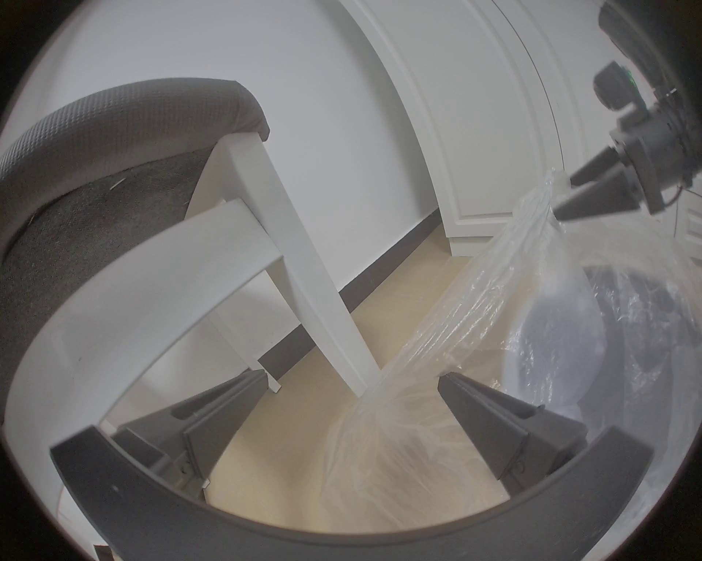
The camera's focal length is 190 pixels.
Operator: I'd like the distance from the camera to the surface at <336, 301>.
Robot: 4.9 inches
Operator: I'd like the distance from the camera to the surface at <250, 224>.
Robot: 3.3 inches
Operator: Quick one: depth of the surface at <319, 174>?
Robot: 20.8 inches
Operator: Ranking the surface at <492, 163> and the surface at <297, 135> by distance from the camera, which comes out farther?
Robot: the surface at <297, 135>
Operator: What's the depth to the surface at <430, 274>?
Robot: 25.5 inches
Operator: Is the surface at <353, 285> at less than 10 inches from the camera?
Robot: no
